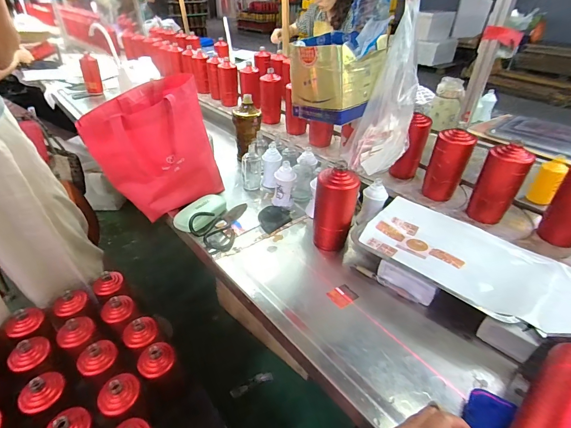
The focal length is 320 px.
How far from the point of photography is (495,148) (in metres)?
0.72

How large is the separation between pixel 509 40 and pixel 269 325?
1.14 meters

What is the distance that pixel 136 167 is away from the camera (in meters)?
0.69

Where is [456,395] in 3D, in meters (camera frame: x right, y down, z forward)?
(0.241, 0.258, 0.467)

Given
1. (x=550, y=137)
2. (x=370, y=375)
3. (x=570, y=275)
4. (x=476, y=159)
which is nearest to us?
(x=370, y=375)

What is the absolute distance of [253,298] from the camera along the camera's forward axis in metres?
0.58

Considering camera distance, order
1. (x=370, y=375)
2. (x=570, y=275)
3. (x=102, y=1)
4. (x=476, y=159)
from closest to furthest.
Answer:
(x=370, y=375) → (x=570, y=275) → (x=476, y=159) → (x=102, y=1)

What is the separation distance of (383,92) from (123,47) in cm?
229.9

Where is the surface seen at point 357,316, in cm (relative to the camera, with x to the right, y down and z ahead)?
(12.6, 18.2, 57.5)

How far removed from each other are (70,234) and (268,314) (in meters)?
0.62

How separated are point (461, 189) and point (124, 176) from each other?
2.894 ft

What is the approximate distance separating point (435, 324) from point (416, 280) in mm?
77

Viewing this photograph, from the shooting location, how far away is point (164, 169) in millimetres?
723

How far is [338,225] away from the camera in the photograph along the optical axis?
2.256 feet

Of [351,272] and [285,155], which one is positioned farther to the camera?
[285,155]

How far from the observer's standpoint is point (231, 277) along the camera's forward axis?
0.62 m

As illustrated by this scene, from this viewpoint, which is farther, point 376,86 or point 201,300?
point 201,300

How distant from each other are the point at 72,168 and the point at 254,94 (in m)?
0.81

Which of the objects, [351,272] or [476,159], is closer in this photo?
[351,272]

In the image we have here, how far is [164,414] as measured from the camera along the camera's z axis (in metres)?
0.72

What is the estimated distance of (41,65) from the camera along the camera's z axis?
83.06 inches

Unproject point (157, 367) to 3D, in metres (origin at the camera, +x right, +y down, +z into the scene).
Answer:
(-0.281, 0.336, 0.688)

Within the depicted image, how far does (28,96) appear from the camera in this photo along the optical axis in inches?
79.17
